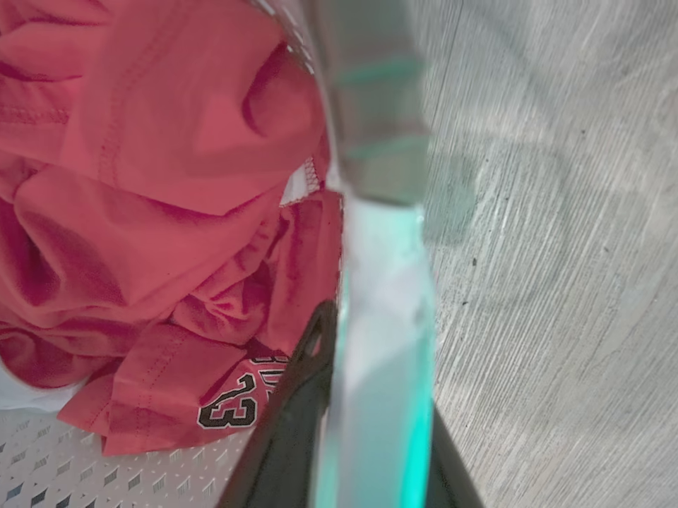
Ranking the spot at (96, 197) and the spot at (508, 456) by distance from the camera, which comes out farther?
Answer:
the spot at (508, 456)
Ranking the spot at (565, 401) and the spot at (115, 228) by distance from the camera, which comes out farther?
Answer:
the spot at (565, 401)
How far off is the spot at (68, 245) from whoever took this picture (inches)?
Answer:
about 6.5 inches
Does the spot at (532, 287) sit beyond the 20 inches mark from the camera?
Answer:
no
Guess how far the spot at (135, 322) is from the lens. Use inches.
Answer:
about 7.4 inches
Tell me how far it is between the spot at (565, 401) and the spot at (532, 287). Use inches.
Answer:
about 3.2 inches
